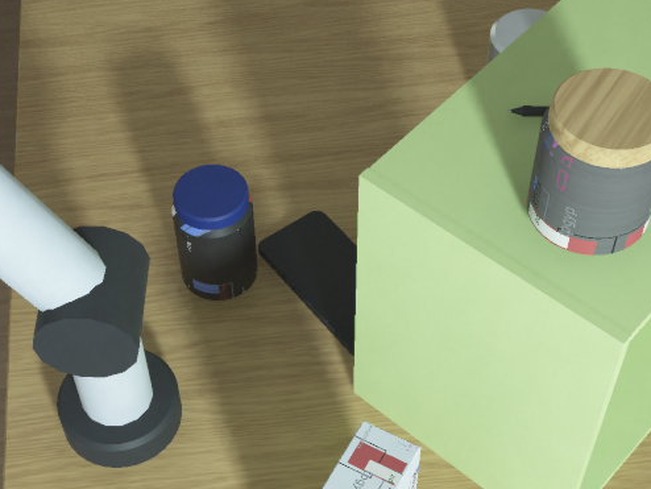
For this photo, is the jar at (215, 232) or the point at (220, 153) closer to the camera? Pretty sure it's the jar at (215, 232).
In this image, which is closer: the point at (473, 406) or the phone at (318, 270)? The point at (473, 406) sits closer.
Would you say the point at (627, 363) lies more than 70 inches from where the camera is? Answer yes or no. no
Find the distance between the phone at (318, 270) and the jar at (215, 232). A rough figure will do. ~5 inches
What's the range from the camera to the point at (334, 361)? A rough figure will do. Maybe 41 inches.
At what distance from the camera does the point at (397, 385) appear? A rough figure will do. 38 inches, roughly.
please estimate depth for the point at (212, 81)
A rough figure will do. Depth: 50 inches.
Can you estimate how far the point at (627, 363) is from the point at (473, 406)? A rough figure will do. Close to 8 inches.
